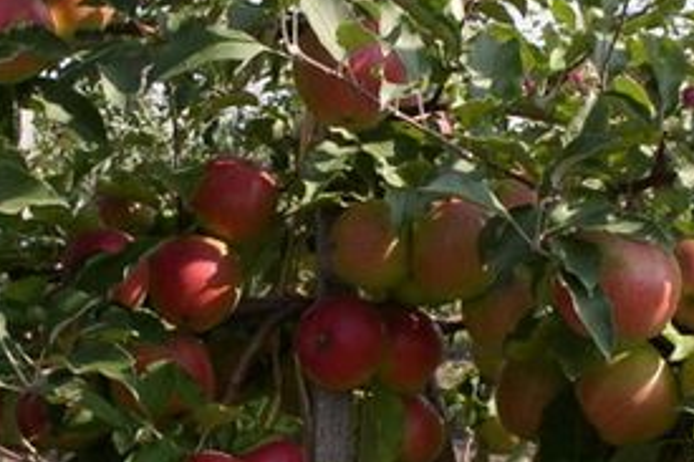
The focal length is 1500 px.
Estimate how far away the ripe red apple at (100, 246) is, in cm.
122.8
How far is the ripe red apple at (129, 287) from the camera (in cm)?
120.6
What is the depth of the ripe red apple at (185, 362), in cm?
119.9
